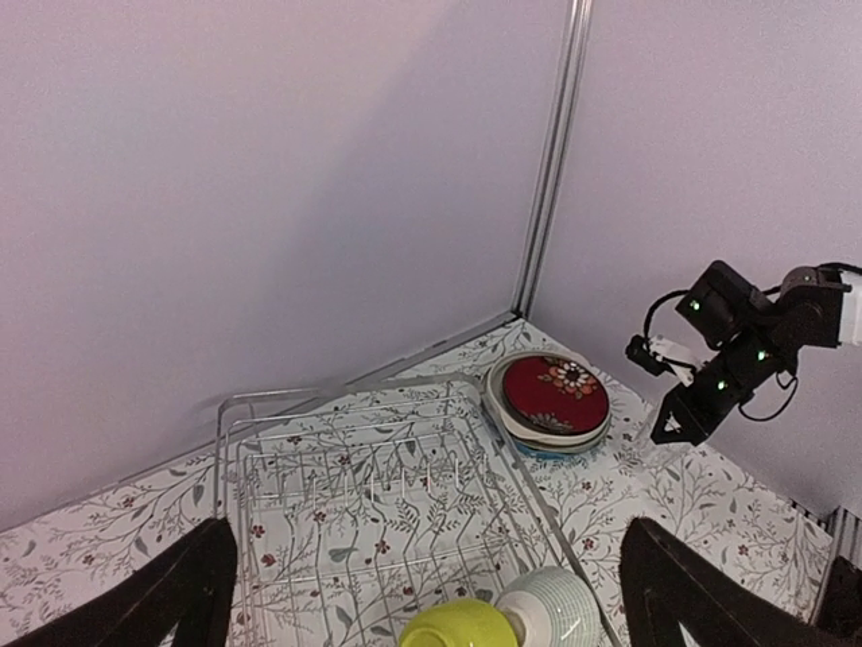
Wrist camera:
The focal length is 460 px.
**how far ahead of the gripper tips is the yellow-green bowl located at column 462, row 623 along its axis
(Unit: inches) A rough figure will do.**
Roughly 4 in

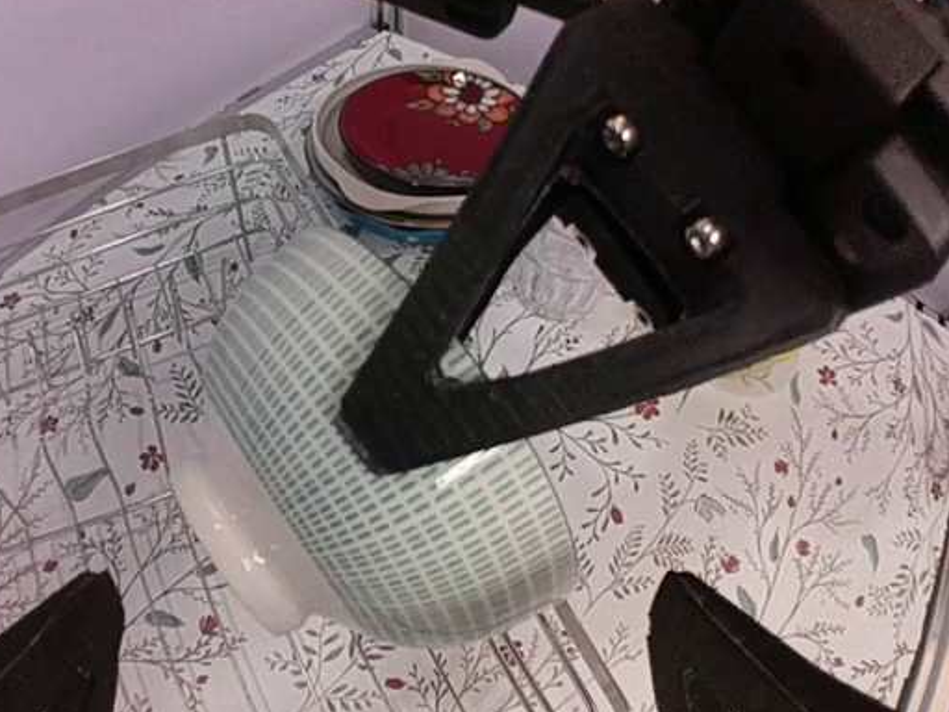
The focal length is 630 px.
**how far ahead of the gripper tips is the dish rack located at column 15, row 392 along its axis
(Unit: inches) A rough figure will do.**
Roughly 10 in

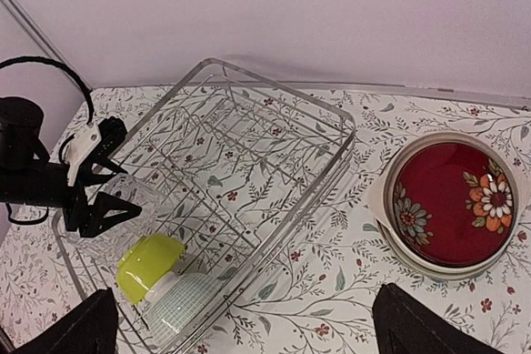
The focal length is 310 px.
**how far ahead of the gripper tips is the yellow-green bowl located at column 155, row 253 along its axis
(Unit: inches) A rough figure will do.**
Roughly 8 in

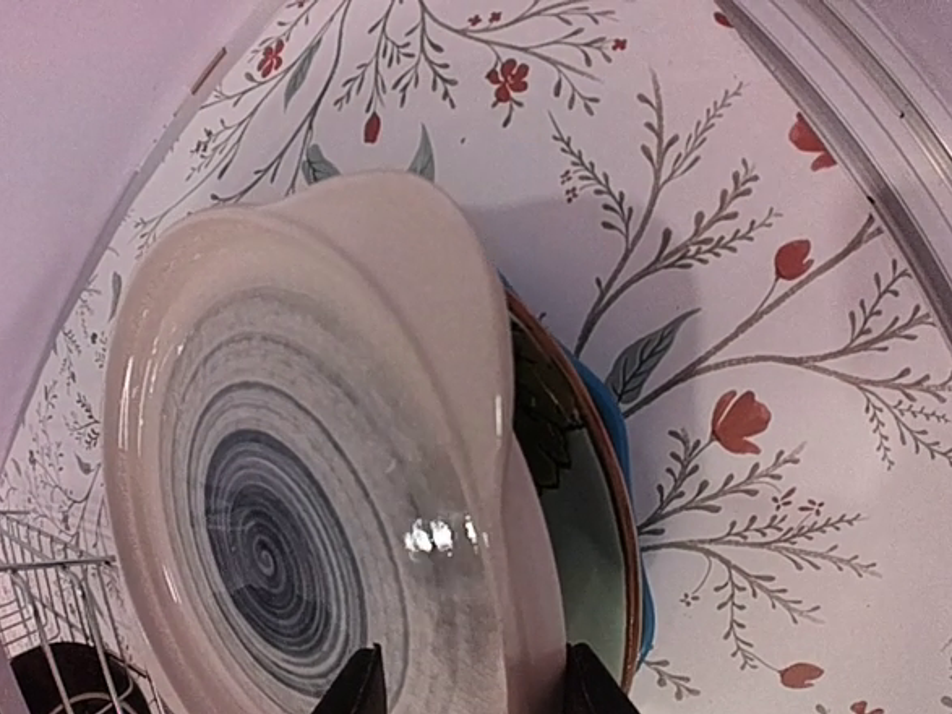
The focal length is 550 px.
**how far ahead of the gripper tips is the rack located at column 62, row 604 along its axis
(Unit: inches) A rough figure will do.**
Roughly 7 in

